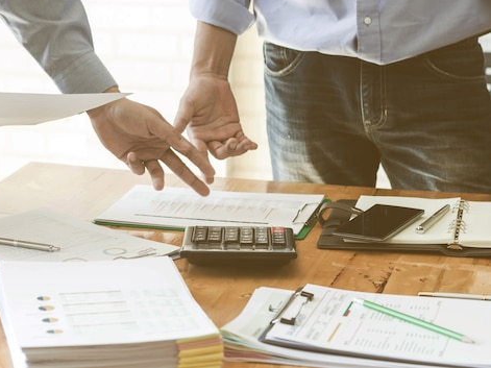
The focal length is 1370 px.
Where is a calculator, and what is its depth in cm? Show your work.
Pixel: (239, 245)
Endpoints: (182, 245), (295, 245)
Span in pixels = 295 - 182 = 113 px
Physical span ≈ 13.1 cm
Depth = focal length * physical span / span in pixels = 1370 * 13.1 / 113 = 158.8 cm
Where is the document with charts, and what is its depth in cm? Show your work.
Pixel: (210, 209)
Endpoints: (95, 219), (318, 206)
Span in pixels = sqrt((318 - 95)^2 + (219 - 206)^2) = 223 px
Physical span ≈ 29.5 cm
Depth = focal length * physical span / span in pixels = 1370 * 29.5 / 223 = 181.2 cm
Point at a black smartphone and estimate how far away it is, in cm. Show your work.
Pixel: (378, 223)
Endpoints: (333, 234), (422, 212)
Span in pixels = sqrt((422 - 333)^2 + (234 - 212)^2) = 92 px
Physical span ≈ 11.4 cm
Depth = focal length * physical span / span in pixels = 1370 * 11.4 / 92 = 169.8 cm
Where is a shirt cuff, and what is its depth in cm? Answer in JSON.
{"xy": [220, 10], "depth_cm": 209.2}
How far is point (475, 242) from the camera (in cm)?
163.8
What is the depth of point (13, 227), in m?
1.724
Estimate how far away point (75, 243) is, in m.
1.664
